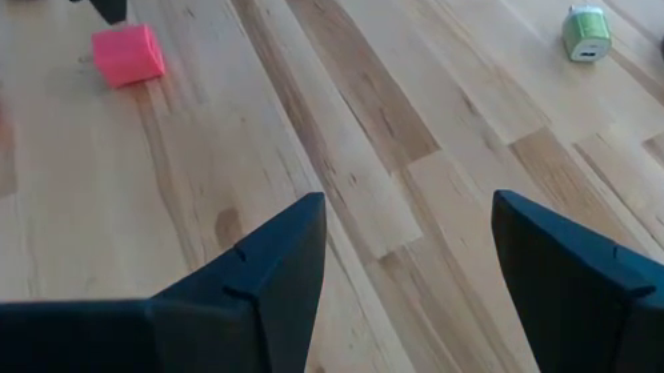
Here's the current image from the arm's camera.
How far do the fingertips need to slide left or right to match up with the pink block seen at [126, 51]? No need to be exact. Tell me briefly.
197 mm to the left, more or less.
